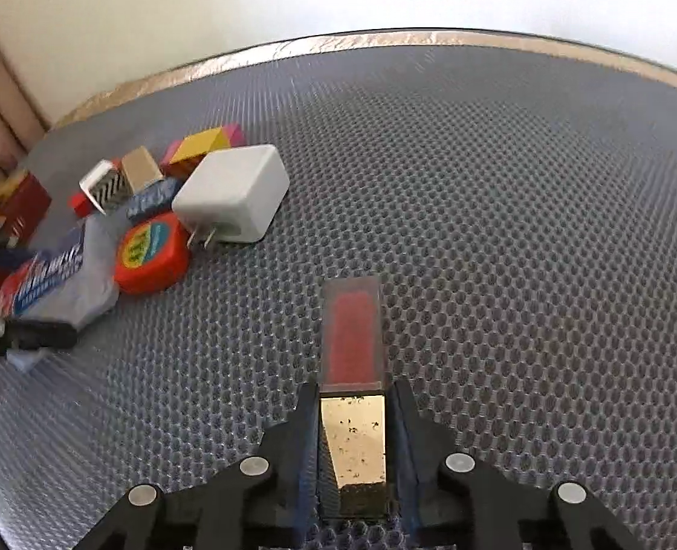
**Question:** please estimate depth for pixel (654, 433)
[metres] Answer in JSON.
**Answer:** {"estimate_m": 0.105}

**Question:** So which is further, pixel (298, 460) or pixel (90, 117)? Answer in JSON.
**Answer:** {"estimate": "pixel (90, 117)"}

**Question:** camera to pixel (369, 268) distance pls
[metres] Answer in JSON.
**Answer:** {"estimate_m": 0.187}

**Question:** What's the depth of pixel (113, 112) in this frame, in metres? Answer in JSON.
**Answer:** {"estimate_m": 0.481}

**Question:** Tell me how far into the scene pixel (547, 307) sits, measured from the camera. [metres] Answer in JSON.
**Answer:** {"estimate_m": 0.151}

